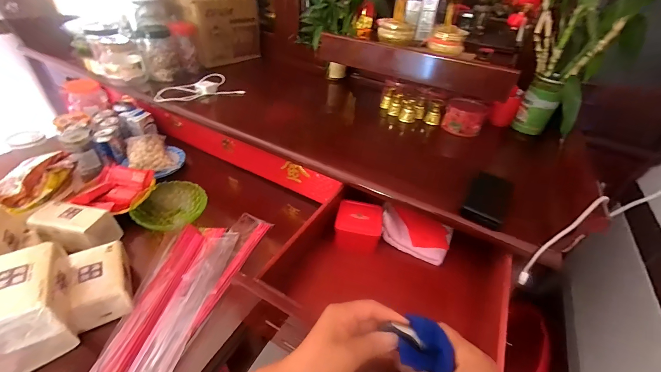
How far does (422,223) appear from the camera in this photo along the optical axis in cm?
66.8

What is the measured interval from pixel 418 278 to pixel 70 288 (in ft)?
2.101

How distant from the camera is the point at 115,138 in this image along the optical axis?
0.845m

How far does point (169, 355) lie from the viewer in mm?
471

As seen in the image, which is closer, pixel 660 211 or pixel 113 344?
pixel 113 344

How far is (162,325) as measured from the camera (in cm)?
50.2

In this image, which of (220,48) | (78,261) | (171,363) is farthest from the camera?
(220,48)

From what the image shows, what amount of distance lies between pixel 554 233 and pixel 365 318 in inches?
14.13

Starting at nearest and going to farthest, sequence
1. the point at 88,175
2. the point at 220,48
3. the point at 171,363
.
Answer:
the point at 171,363
the point at 88,175
the point at 220,48

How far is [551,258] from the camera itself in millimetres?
459

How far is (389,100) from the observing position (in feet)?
2.842

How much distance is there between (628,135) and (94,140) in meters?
1.457

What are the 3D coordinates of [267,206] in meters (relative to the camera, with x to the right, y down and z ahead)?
(-0.243, 0.080, 1.096)

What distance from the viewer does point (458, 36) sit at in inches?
26.06

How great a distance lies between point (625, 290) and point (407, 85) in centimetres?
73.9

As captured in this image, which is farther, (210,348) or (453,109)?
(453,109)

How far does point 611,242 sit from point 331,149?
918 millimetres

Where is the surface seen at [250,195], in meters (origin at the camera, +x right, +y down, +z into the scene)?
(-0.294, 0.035, 1.049)

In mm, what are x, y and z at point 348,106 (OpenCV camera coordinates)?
(73, -314, 1130)

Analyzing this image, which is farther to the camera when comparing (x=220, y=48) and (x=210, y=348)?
(x=220, y=48)

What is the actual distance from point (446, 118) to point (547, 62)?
24.6 cm

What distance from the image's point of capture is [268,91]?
3.826 feet

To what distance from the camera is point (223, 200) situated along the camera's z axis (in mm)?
988
